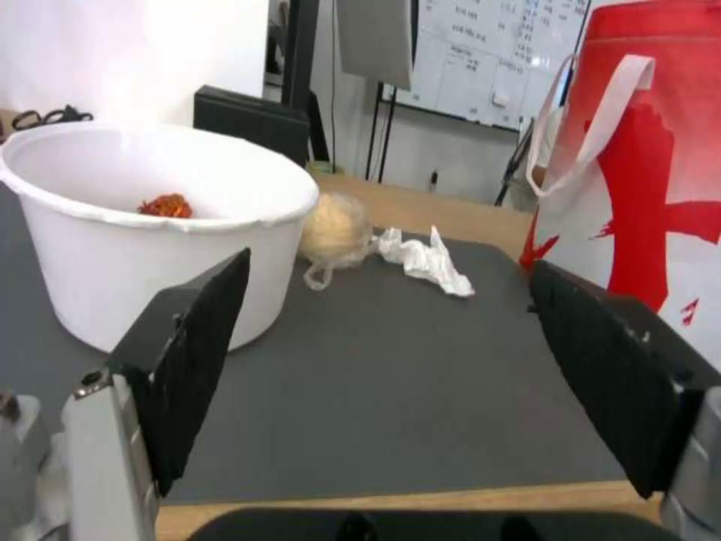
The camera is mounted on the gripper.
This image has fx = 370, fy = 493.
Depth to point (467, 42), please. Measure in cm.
286.6cm
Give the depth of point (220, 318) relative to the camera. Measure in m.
0.104m
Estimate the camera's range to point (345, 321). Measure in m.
0.363m
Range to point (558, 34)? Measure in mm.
2949mm
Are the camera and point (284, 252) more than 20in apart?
no
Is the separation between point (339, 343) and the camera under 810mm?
yes
